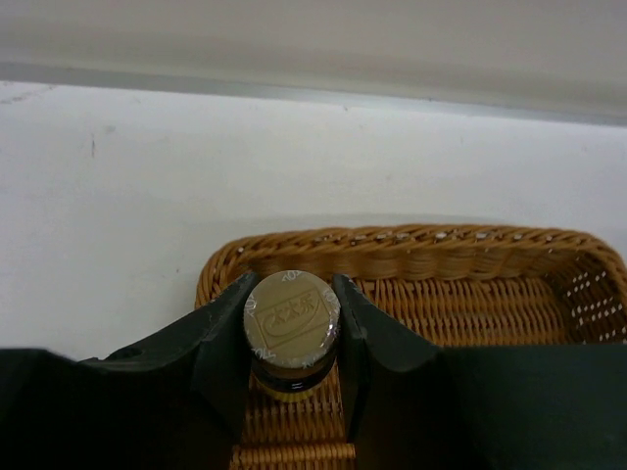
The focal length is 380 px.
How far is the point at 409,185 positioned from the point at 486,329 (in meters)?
0.14

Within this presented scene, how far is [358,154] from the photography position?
35.1cm

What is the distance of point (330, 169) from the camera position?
0.34 meters

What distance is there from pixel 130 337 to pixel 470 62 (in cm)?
39.4

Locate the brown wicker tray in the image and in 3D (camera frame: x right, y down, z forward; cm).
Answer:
[430,257], at (8.7, 1.2, 26.8)

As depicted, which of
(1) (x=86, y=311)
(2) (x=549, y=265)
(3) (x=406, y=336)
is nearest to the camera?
(3) (x=406, y=336)

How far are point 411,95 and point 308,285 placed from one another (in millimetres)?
354

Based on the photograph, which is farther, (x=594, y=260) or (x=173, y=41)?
(x=173, y=41)

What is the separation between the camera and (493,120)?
390mm

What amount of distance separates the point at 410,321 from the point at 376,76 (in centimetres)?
25.5

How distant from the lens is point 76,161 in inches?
12.38

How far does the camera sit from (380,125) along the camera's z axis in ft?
1.21

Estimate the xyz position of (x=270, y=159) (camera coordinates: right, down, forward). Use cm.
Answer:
(-3.1, -7.2, 33.8)

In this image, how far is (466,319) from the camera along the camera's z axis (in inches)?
11.39

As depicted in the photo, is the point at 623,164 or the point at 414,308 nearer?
the point at 414,308

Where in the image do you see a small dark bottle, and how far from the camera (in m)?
(292, 318), 0.107 m

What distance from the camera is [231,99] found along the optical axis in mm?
360

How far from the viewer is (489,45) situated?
35.5cm

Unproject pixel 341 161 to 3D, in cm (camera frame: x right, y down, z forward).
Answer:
(3.2, -7.2, 34.6)
